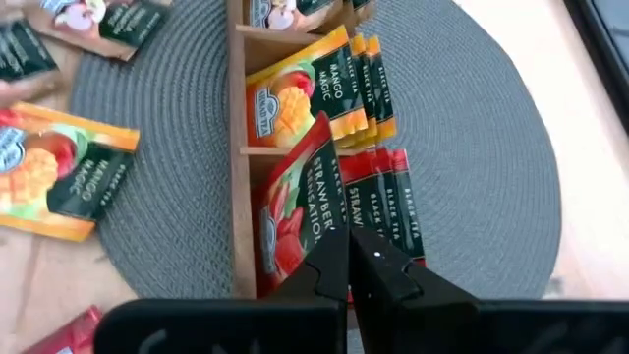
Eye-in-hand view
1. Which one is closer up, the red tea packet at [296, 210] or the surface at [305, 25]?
The red tea packet at [296, 210]
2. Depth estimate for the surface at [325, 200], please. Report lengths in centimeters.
Approximately 12.7 centimeters
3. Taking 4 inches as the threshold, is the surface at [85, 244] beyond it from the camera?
Yes
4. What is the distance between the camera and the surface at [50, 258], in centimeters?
Approximately 15.5 centimeters
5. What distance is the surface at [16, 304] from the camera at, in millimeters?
Approximately 145 millimeters
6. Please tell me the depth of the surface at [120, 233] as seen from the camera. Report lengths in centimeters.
Approximately 16.7 centimeters
